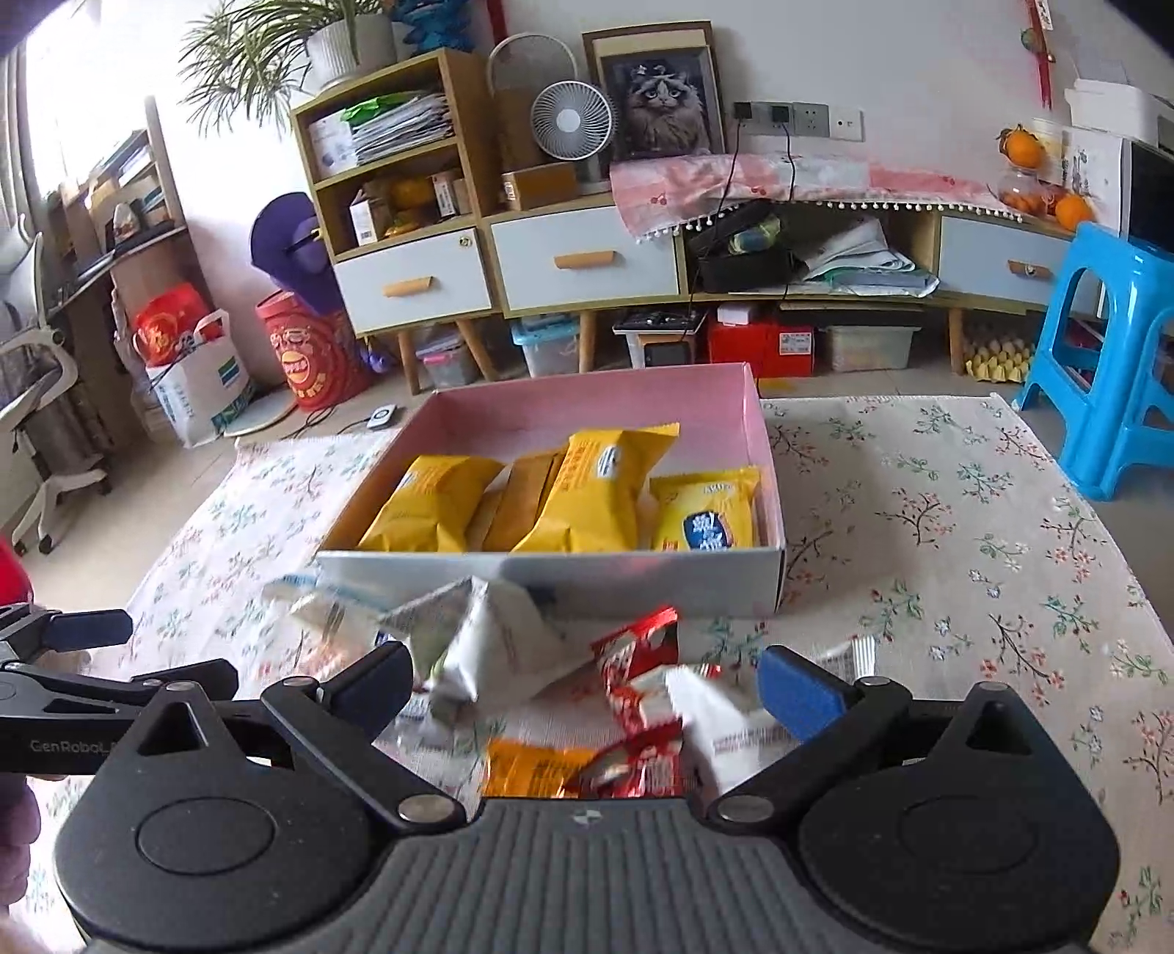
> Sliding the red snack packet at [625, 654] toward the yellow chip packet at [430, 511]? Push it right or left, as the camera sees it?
left
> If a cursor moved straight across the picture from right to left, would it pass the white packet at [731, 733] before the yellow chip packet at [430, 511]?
yes
